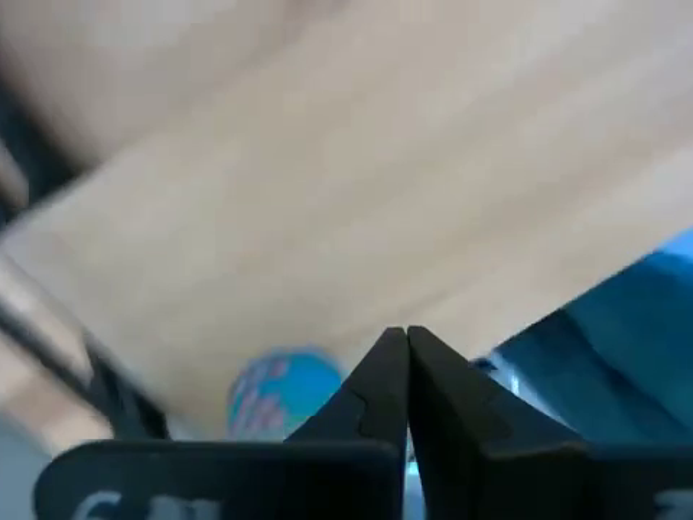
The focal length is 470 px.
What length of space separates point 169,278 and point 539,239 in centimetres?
19.2

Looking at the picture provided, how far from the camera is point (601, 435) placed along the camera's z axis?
702 mm

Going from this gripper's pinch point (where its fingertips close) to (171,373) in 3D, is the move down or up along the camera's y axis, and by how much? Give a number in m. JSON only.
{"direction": "down", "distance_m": 0.039}

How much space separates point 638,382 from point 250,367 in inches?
26.32

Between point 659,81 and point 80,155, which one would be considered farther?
point 80,155

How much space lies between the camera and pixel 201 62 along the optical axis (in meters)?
0.32

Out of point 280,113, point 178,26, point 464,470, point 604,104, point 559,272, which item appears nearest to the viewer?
point 464,470

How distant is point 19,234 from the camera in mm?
204

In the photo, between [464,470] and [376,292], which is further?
[376,292]

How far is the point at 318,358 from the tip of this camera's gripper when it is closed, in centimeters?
15.0

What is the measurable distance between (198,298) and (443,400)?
181mm

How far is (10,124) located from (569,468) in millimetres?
360

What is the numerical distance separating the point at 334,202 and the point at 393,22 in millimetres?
82

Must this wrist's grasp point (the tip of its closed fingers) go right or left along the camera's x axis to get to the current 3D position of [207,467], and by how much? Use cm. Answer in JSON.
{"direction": "left", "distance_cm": 2.3}

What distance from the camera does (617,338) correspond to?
739 mm

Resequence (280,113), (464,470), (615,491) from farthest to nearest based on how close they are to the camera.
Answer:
(280,113) > (464,470) > (615,491)

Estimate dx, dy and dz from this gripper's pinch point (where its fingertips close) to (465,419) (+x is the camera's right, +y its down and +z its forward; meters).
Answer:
(0.004, 0.002, -0.046)

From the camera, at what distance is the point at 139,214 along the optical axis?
20.9cm

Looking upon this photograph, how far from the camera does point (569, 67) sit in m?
0.22

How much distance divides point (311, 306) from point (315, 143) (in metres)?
0.08

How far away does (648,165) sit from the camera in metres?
0.25

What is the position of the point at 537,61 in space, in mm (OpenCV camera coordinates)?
(88, -91, 213)

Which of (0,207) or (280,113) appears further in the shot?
(0,207)

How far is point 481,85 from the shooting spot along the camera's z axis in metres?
0.21

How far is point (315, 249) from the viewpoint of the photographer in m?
0.23

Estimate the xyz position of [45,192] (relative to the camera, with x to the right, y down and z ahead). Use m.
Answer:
(-0.193, -0.043, 0.302)

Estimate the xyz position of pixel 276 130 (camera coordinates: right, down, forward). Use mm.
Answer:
(-30, -56, 205)
